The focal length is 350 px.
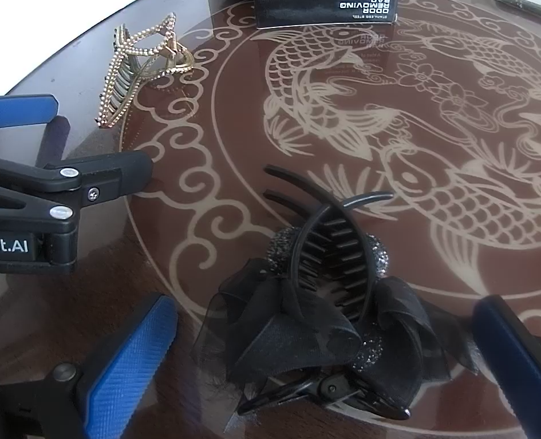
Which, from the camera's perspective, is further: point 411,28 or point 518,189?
point 411,28

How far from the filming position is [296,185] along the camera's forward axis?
0.133 metres

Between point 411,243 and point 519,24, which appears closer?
point 411,243

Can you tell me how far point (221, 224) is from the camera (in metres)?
0.140

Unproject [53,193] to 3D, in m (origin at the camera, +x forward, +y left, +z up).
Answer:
(0.107, 0.077, 0.008)

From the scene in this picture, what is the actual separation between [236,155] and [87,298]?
91mm

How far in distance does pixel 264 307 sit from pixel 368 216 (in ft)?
0.216

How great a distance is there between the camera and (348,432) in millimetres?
94

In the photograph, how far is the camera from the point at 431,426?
0.295 feet

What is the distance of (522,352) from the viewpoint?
6.8 centimetres

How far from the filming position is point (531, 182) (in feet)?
0.439

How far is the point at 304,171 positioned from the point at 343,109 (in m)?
0.046

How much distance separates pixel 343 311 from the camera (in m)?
0.098

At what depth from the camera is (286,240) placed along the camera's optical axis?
10.6 cm

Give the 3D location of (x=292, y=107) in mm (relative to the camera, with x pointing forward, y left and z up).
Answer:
(173, -11, 57)

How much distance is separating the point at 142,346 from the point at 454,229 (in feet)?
0.392
